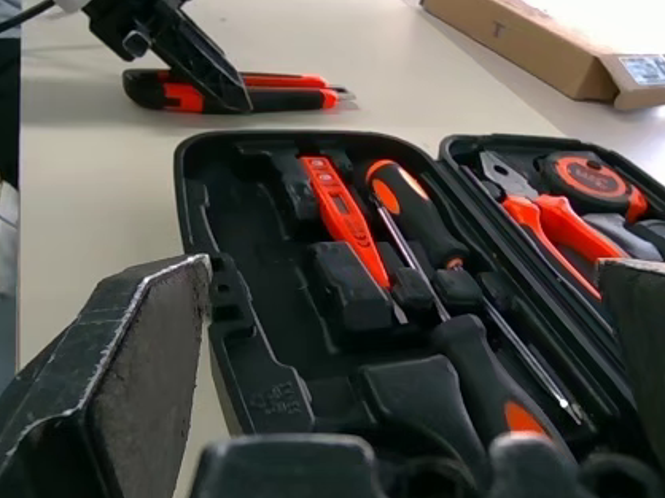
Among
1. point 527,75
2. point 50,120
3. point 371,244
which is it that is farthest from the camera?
point 527,75

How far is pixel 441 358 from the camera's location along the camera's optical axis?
0.754ft

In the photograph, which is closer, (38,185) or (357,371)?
(357,371)

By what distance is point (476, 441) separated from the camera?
8.00 inches

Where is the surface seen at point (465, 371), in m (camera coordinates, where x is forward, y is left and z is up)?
(0.228, -0.049, -0.045)

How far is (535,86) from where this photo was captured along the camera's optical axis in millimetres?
605

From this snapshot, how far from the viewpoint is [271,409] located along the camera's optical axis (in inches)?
7.90

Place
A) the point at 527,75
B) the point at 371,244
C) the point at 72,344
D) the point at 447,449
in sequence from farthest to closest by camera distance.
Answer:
the point at 527,75, the point at 371,244, the point at 447,449, the point at 72,344

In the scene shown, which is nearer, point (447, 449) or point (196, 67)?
point (447, 449)

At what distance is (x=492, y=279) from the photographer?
275 millimetres

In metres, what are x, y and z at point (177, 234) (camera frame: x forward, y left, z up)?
(0.306, 0.074, 0.007)

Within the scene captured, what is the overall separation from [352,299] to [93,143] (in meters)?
0.190

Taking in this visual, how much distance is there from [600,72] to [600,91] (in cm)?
2.0

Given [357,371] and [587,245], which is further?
[587,245]

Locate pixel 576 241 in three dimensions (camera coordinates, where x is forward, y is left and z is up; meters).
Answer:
(0.312, -0.125, 0.004)

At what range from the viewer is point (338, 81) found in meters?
0.504

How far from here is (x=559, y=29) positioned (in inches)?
24.11

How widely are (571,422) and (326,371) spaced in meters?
0.092

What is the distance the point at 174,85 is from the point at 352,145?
0.130 metres

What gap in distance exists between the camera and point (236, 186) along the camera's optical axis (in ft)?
1.035

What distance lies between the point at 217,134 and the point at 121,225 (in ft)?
0.206

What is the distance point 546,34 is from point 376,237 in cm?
42.1

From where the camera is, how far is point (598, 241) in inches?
12.07
